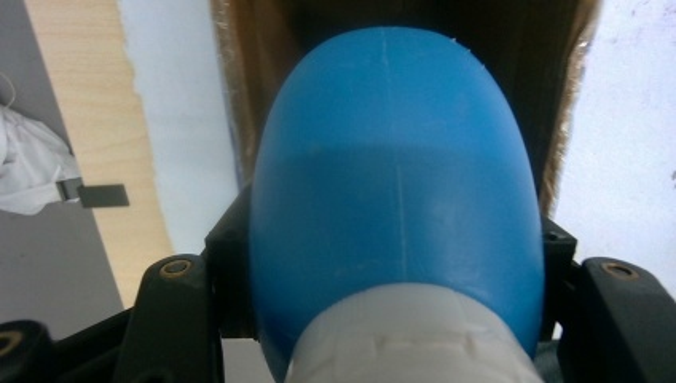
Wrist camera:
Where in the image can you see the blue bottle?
394,198
